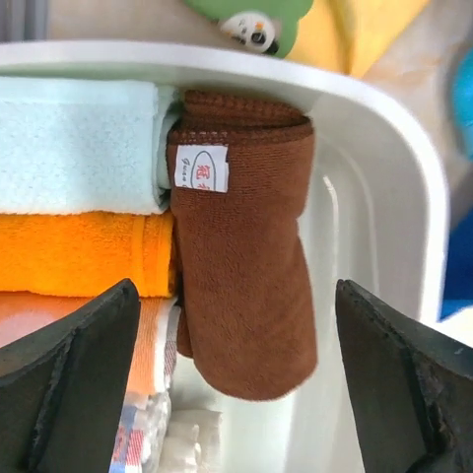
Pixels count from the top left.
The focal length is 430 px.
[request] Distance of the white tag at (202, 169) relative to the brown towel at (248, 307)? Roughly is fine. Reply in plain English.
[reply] approx 3 in
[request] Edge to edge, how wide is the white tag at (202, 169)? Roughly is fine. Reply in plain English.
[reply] Just about 1 in.
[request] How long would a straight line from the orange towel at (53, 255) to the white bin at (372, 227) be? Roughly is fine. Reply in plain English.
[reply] 7 in or so.
